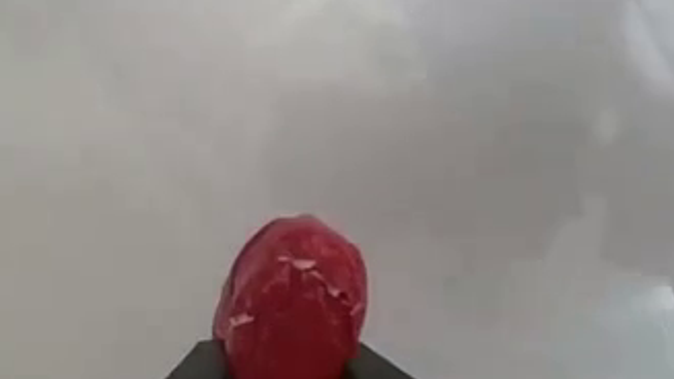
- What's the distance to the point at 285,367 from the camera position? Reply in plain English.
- The camera is 95 mm from the point at 285,367.
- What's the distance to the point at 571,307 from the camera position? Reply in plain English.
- The camera is 161 mm from the point at 571,307.
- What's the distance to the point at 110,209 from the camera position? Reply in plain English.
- The camera is 176 mm from the point at 110,209.
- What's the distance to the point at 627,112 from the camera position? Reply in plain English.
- The camera is 152 mm from the point at 627,112.
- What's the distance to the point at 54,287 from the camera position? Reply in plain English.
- The camera is 184 mm from the point at 54,287.
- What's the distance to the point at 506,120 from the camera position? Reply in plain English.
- The camera is 156 mm from the point at 506,120.
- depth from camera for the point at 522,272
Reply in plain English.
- It's roughly 161 mm from the lens.
